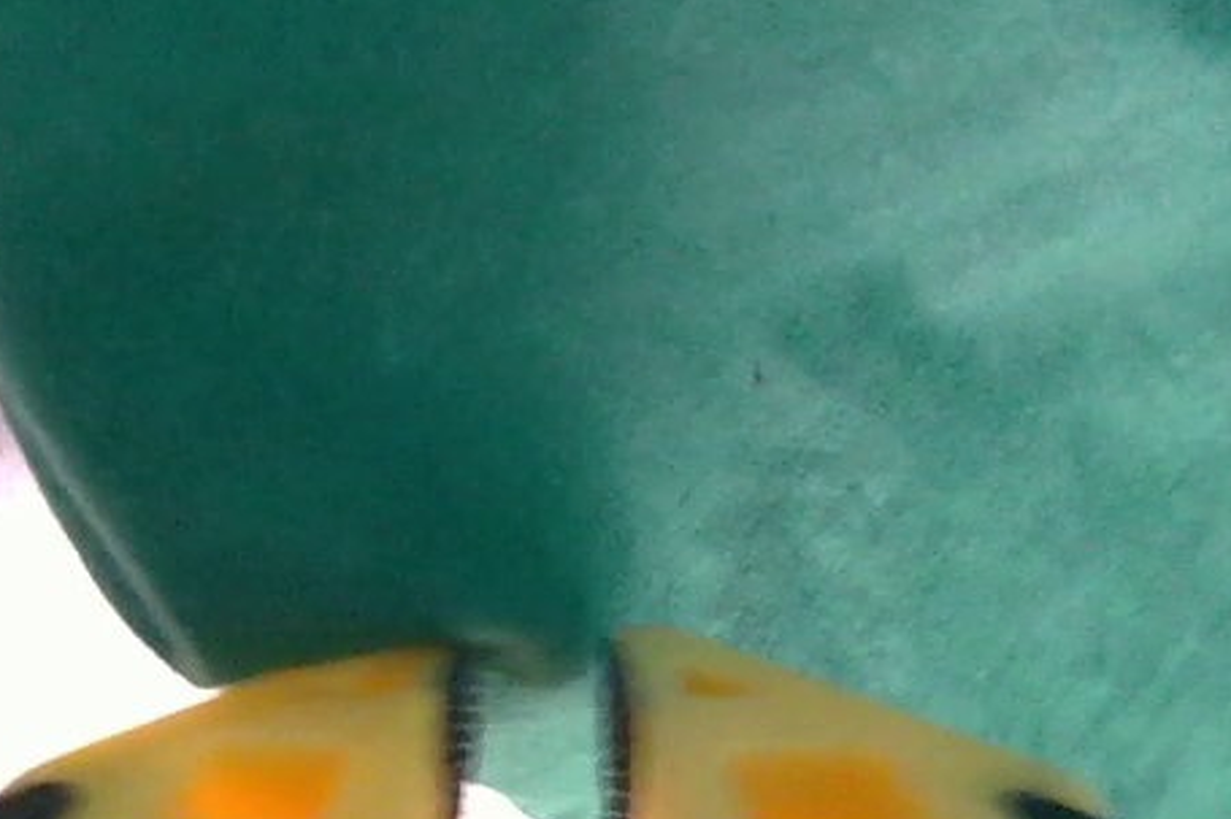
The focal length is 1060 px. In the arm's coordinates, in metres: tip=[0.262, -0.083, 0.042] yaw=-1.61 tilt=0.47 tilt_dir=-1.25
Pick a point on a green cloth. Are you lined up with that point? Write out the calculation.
Green cloth: pixel (550, 714)
Spot straight below the gripper: (455, 562)
Error right in the picture ≈ 0.010 m
Error up in the picture ≈ -0.023 m
Picture right, in the arm's axes = (cos(yaw), sin(yaw)) = (cos(-1.61), sin(-1.61)) = (-0.039, -0.999)
Picture up, in the arm's axes = (-sin(yaw), cos(yaw)) = (0.999, -0.039)
Move = error right · picture right + error up · picture up = 0.010 · (-0.039, -0.999) + (-0.023) · (0.999, -0.039) = (-0.023, -0.009) m
Target = tip + move = (0.262, -0.083) + (-0.023, -0.009) = (0.239, -0.092) m
Distance to move = √((-0.023)² + (-0.009)²) = 0.025 m
Lined up (within 0.02 m)? 0.025 ≥ 0.02, so no
